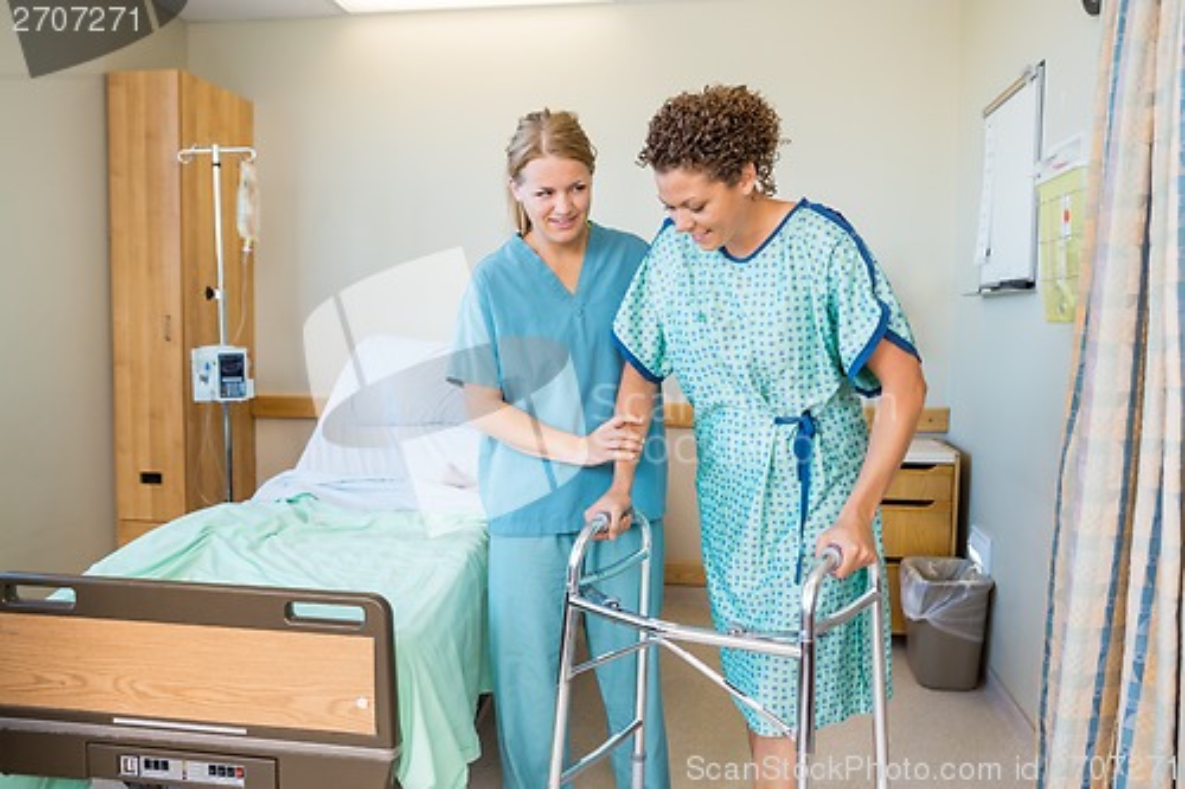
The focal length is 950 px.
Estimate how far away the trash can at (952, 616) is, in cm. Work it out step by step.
Edges: (946, 557), (946, 690)
Physical span: about 39.1 cm
Apparent span = 690 - 557 = 133 px
Depth = focal length * physical span / apparent span = 950 * 39.1 / 133 = 279.3 cm
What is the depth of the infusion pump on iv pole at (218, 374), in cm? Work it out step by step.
Edges: (191, 380), (253, 380)
Physical span: about 21.9 cm
Apparent span = 253 - 191 = 62 px
Depth = focal length * physical span / apparent span = 950 * 21.9 / 62 = 335.6 cm
